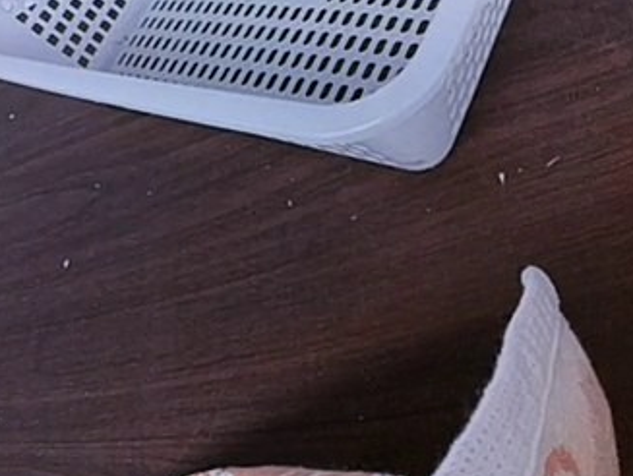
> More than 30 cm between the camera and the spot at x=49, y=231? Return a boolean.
True
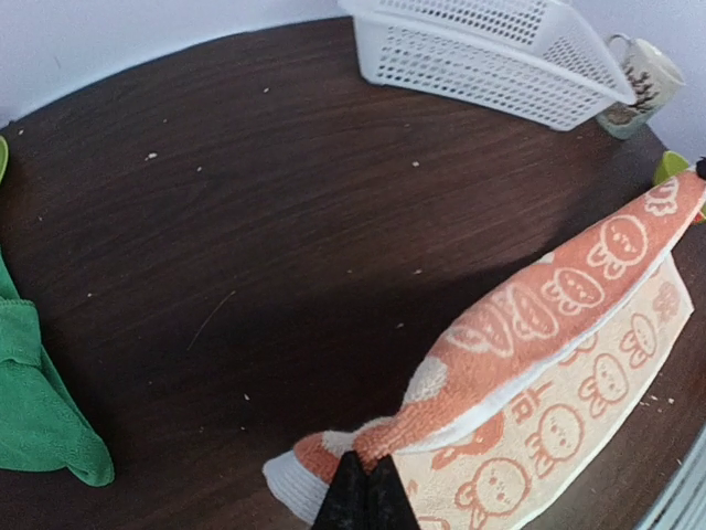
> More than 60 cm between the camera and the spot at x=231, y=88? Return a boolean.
False
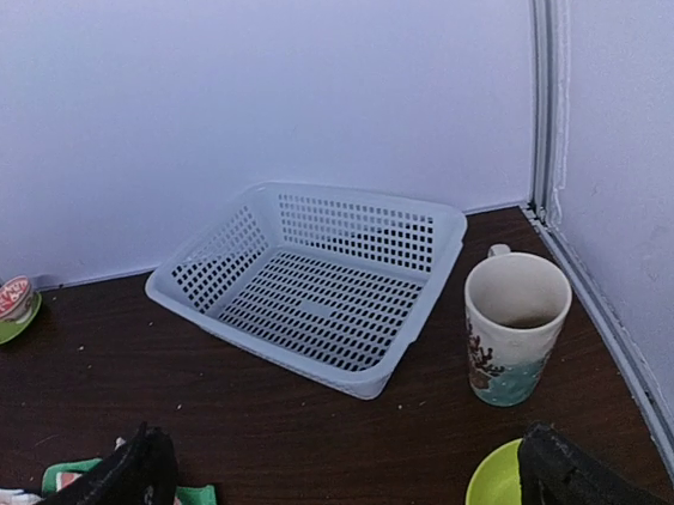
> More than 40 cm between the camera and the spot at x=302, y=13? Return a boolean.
True
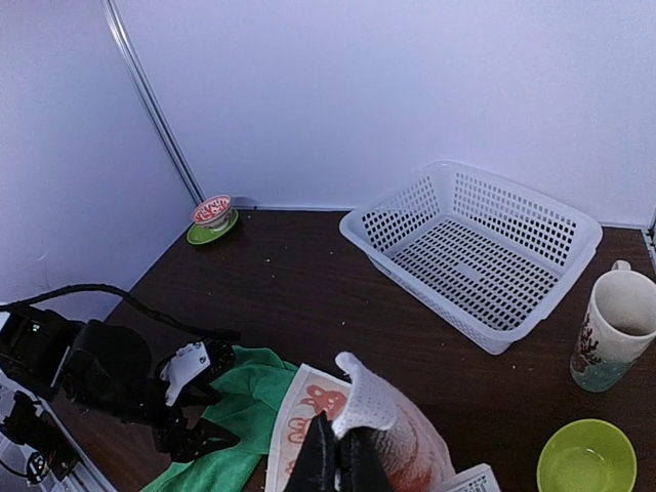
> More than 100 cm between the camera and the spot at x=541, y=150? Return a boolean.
False
